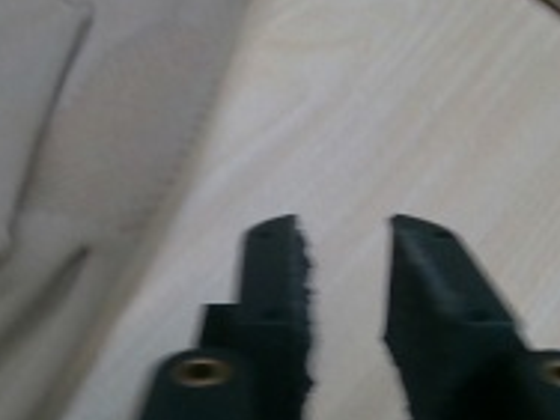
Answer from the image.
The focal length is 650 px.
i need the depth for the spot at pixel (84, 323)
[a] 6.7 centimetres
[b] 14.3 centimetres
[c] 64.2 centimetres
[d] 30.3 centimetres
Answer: b
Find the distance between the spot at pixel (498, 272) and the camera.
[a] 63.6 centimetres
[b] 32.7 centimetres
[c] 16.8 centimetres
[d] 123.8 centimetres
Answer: c
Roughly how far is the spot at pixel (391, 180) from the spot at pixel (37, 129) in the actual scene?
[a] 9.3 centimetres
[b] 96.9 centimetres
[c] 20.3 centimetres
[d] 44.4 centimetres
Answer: a
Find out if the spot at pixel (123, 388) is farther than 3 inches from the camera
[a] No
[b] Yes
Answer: b
